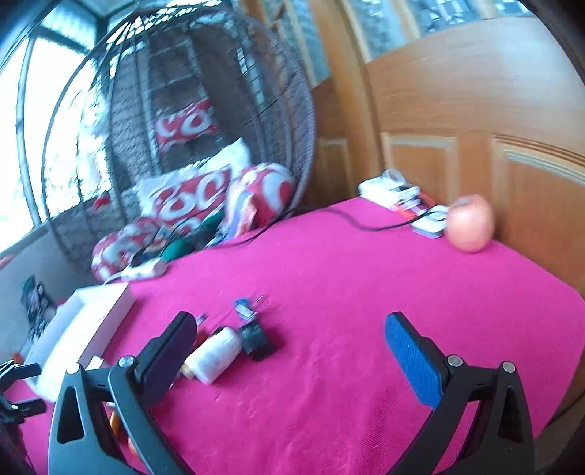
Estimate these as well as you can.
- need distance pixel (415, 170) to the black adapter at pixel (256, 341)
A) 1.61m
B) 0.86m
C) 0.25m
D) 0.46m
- D) 0.46m
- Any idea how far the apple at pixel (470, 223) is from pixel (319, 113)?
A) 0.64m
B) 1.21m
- A) 0.64m
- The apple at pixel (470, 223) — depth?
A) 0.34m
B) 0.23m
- B) 0.23m
